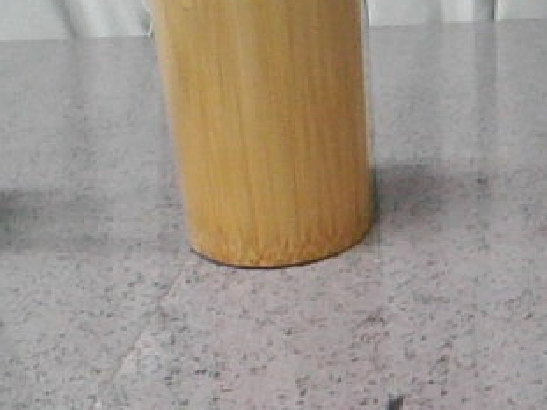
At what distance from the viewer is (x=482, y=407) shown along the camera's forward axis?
25.1 cm

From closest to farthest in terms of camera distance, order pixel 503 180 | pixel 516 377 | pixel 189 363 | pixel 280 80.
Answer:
pixel 516 377, pixel 189 363, pixel 280 80, pixel 503 180

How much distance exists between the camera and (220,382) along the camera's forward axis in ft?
0.92

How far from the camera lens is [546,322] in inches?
11.39

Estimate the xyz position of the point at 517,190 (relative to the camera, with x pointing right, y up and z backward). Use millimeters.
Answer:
(114, 7, -398)

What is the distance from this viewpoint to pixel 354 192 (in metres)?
0.36

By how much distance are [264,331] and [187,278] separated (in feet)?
0.18

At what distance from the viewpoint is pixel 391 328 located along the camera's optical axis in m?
0.30

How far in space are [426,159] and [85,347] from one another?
21.4cm

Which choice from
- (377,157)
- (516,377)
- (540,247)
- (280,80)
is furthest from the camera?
(377,157)

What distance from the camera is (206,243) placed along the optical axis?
0.36m

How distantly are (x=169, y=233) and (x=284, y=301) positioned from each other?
8.9 centimetres

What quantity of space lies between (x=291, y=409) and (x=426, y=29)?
0.52m

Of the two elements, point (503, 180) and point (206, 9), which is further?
point (503, 180)

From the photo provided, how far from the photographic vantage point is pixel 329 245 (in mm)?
352

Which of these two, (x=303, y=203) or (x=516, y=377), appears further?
(x=303, y=203)

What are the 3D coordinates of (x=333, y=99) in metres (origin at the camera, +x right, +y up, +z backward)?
(0.023, 0.040, -0.334)

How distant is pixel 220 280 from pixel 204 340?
4.3 cm

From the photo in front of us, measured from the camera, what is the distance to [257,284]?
34.1 cm

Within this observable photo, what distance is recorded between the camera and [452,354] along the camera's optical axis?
27.9 centimetres

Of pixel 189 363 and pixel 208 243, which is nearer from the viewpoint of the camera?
pixel 189 363

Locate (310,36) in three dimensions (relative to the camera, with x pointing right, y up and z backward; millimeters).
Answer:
(14, 61, -319)

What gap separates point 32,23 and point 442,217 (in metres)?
0.55
